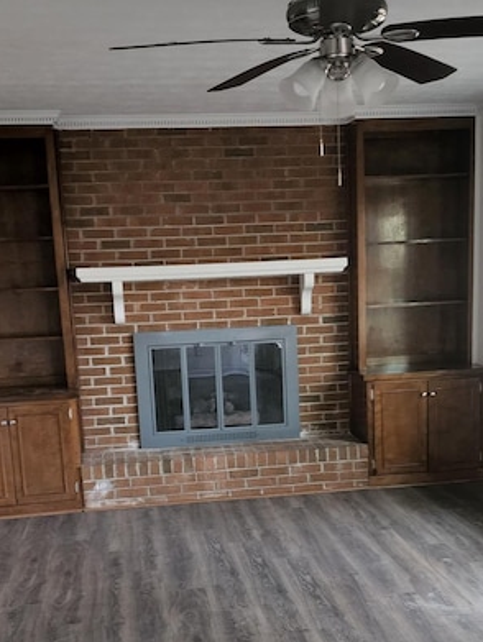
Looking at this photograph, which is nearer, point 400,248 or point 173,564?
point 173,564

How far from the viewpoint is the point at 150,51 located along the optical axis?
4.29 m

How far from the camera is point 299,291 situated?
6360 millimetres

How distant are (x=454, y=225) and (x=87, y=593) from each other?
377cm

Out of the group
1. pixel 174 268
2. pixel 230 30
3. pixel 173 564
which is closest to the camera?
pixel 230 30

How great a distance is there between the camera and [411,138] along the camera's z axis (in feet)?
21.1

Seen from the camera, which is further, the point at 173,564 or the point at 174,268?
the point at 174,268

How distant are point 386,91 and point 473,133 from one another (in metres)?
3.51

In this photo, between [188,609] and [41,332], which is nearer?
[188,609]

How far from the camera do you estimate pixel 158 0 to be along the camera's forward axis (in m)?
3.45

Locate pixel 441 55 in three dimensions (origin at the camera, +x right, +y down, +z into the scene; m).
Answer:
(0.99, -1.30, 4.49)

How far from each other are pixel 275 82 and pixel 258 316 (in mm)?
1806

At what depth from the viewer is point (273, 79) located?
16.2 feet

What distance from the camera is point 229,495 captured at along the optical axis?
5890 millimetres

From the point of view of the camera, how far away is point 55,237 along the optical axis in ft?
19.5

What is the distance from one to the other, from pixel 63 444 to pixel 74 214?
1.59 meters

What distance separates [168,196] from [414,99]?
1768mm

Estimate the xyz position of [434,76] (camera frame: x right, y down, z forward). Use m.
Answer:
(0.63, -0.79, 2.94)

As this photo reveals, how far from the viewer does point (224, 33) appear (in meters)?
3.99

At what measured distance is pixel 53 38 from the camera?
400 centimetres

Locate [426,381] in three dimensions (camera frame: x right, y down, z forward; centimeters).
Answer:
(129, 43, 604)

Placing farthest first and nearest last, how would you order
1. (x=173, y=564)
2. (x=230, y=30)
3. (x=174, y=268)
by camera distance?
(x=174, y=268) → (x=173, y=564) → (x=230, y=30)

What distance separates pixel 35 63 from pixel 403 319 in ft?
10.6
